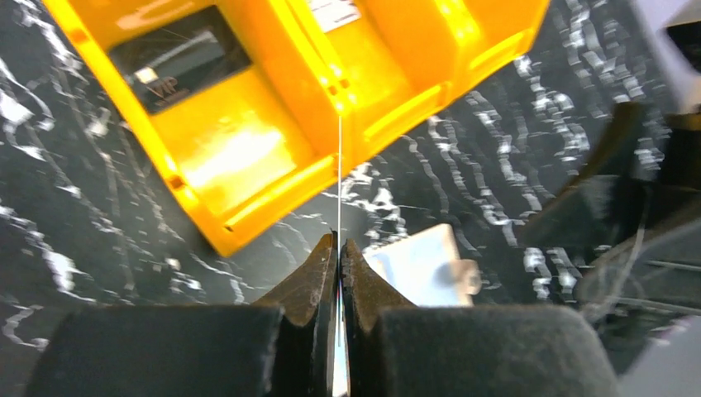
Prompt: Camera-to-spot at pixel x=321, y=141 range?
(1) 281 millimetres
(2) 160 millimetres
Response: 1

Prompt: Say how far the spot at pixel x=321, y=141 is from the spot at pixel x=329, y=104.
(1) 47 millimetres
(2) 75 millimetres
Response: 1

Prompt: Say which is nearer to the lens: the spot at pixel x=329, y=104 or the spot at pixel x=355, y=169.
(1) the spot at pixel x=355, y=169
(2) the spot at pixel x=329, y=104
Response: 2

Prompt: Is the spot at pixel x=531, y=120 further away from the camera than the spot at pixel x=329, y=26?
(1) Yes
(2) No
Response: 1

Prompt: Find the depth of the spot at pixel x=620, y=218.
(1) 120 millimetres
(2) 249 millimetres
(3) 58 millimetres
(4) 516 millimetres
Response: 2

Prompt: Along the viewing direction, how far away is the spot at pixel x=480, y=103?
(1) 381 millimetres
(2) 995 millimetres
(3) 235 millimetres
(4) 615 millimetres
Response: 1

